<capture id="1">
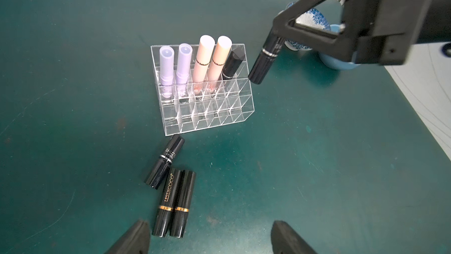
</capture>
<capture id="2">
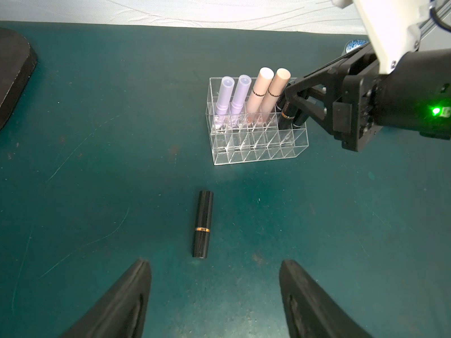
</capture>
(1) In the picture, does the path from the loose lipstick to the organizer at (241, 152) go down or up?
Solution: Up.
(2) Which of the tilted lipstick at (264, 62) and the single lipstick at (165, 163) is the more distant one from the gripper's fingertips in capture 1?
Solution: The tilted lipstick.
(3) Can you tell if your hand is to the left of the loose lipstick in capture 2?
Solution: No.
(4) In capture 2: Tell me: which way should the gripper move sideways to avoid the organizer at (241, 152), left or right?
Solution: Left.
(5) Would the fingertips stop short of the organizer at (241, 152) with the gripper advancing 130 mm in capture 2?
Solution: Yes.
